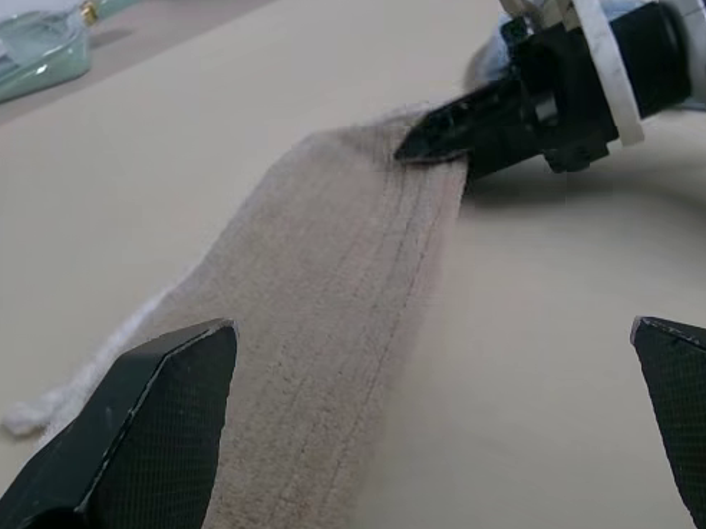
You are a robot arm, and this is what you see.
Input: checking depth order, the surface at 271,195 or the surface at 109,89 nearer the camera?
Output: The surface at 271,195.
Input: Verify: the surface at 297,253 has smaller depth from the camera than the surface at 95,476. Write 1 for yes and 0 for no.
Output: 0
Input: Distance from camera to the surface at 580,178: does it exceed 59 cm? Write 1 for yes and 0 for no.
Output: 0
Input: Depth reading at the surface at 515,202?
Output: 27.7 cm.
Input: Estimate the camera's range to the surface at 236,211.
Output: 29.0 cm.
